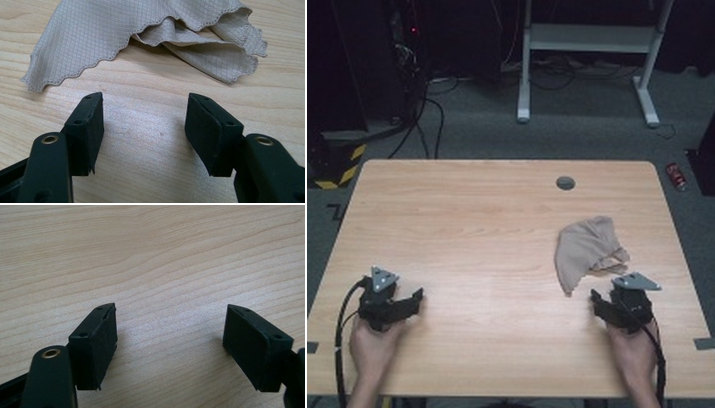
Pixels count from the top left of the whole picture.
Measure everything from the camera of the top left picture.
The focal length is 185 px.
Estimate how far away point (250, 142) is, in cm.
6.3
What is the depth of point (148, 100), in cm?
11.7
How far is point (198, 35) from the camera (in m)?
0.137
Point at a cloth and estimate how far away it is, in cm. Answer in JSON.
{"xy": [146, 29], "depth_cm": 13.5}
